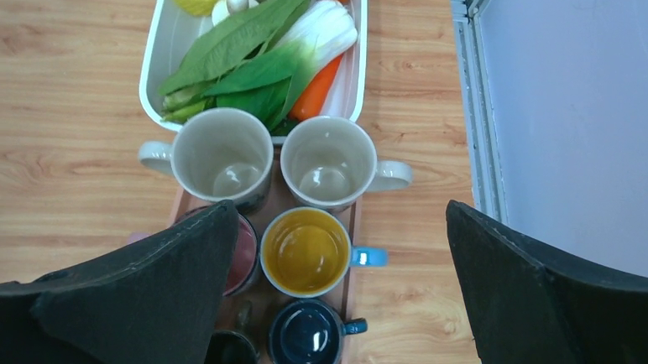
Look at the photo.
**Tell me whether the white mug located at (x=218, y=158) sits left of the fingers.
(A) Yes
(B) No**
A

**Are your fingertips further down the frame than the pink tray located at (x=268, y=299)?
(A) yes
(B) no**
B

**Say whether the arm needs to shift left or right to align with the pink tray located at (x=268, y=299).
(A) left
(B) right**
A

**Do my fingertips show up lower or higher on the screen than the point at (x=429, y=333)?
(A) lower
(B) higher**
B

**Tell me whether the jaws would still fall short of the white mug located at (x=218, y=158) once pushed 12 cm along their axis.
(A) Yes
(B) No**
A

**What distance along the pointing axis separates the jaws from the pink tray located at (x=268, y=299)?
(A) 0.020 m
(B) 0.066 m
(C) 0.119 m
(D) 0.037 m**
B

